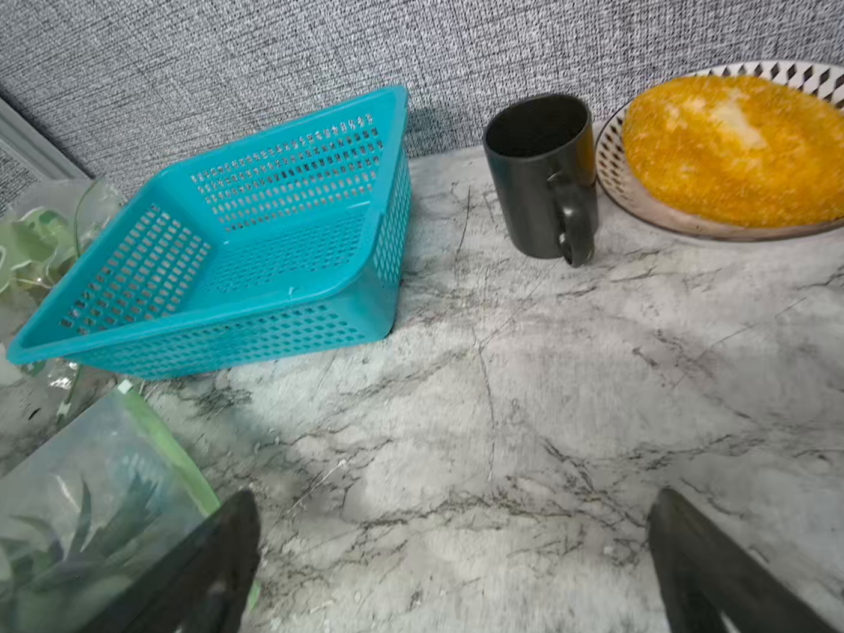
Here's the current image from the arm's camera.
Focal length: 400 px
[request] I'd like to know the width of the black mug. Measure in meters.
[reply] 0.075
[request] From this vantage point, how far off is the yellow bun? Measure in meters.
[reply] 0.268
